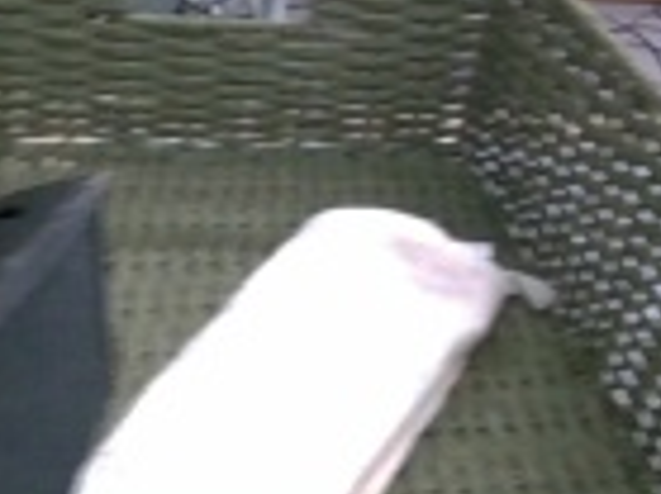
**Question:** Pixel [320, 472] or pixel [463, 216]: which one is farther away from the camera? Reply in plain English.
**Answer:** Pixel [463, 216] lies farther out.

**Question:** Along the optical axis, what's the offset from pixel [244, 391] to pixel [178, 225]? Roughly is fine. Reply in plain English.
**Answer:** Pixel [178, 225] is 0.09 m farther back.

**Question:** Let me know the depth of pixel [416, 168]. Roughly is fine. Reply in plain English.
**Answer:** The depth is 0.50 m.

**Question:** How much distance separates the camera from pixel [87, 64]? Roughly is fine. Reply in plain English.
**Answer:** Looks like 0.46 m.

**Question:** Calculate the distance from pixel [244, 391] to pixel [416, 168]. Roughly is fine. Reply in plain English.
**Answer:** ~0.18 m

**Question:** What is the distance between pixel [373, 45] and pixel [178, 225], measured point to point? Roughly is fine. Reply in plain English.
**Answer:** ~0.13 m

